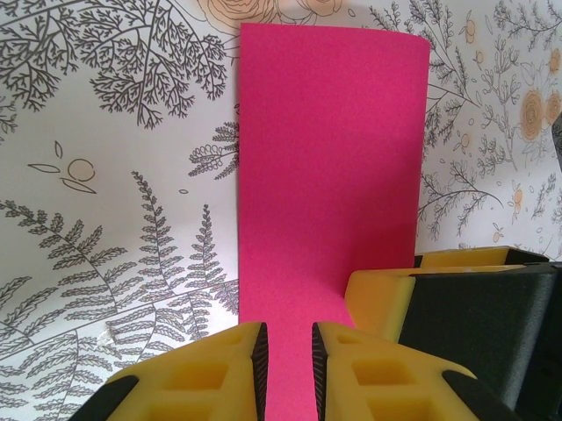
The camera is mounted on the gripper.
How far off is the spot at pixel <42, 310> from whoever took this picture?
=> 10.7 centimetres
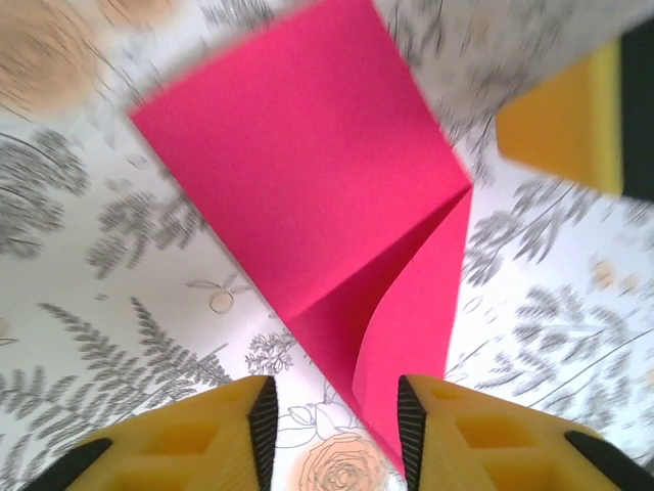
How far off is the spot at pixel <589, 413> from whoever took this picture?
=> 20.2 centimetres
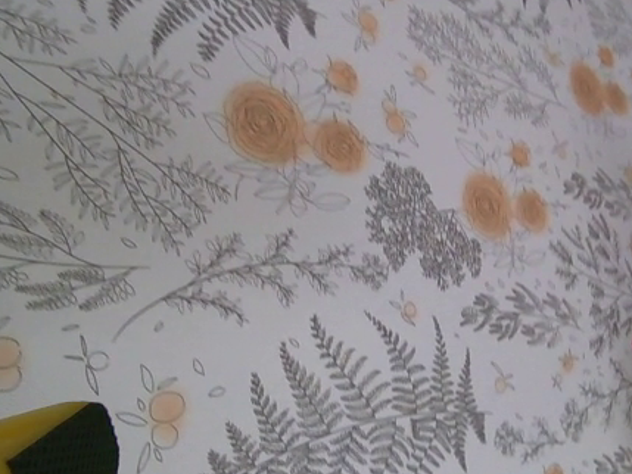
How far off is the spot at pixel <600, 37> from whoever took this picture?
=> 45.8 centimetres
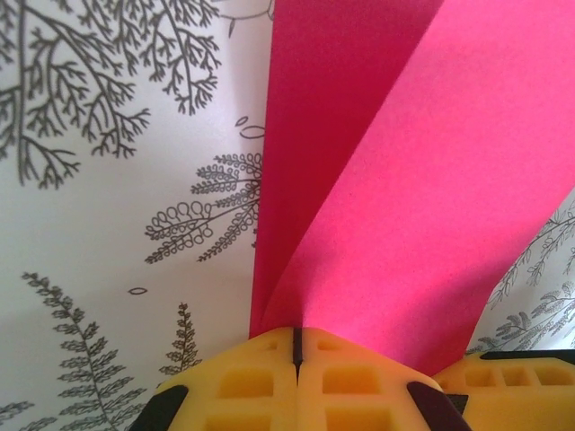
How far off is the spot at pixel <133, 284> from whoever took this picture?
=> 6.9 centimetres
